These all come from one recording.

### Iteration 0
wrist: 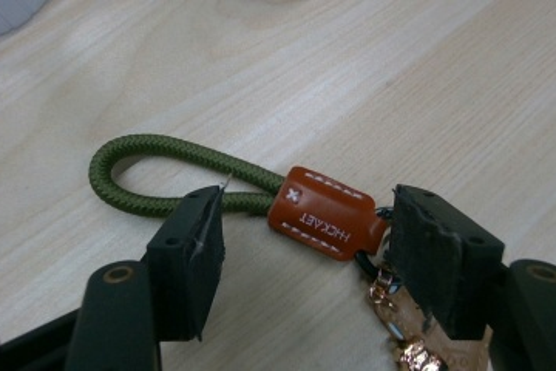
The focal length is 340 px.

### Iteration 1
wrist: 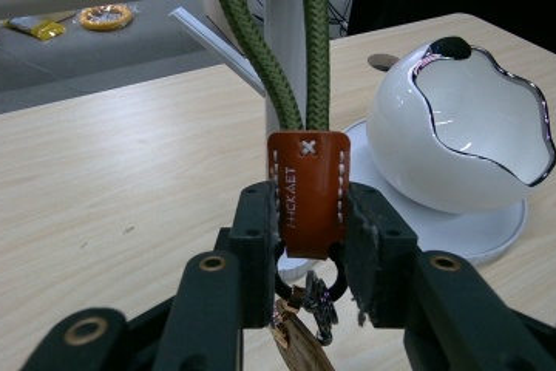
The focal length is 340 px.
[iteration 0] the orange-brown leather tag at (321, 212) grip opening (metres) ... 0.023
